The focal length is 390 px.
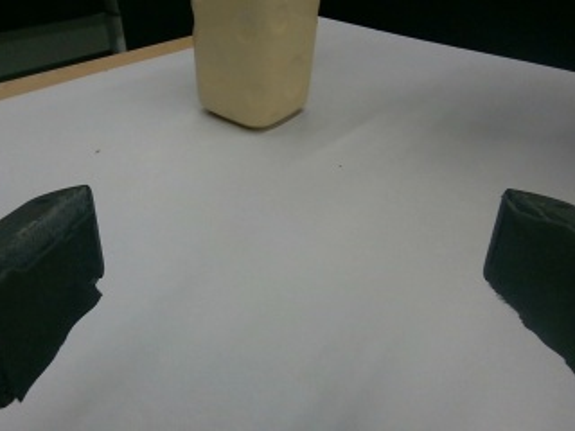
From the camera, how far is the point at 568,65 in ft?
1.815

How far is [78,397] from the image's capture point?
0.150 m

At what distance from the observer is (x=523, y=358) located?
0.184 meters

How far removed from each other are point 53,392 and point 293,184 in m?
0.187

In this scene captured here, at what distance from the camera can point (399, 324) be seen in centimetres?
19.3

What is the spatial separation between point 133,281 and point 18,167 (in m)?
0.148

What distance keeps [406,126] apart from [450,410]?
10.31 inches

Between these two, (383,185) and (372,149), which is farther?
(372,149)

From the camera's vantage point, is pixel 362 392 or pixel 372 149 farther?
pixel 372 149

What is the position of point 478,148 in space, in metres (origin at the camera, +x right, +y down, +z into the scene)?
(0.163, -0.058, 0.341)

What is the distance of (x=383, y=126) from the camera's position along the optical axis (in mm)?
360

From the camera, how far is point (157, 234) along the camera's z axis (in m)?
0.227

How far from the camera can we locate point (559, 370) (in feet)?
0.595

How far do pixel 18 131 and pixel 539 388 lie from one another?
1.252 feet

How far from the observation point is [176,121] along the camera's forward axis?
1.117 ft

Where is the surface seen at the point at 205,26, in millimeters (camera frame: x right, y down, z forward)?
(-63, -145, 294)

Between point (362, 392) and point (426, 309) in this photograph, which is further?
point (426, 309)

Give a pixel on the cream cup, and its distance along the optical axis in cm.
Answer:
(256, 58), 29.0 cm
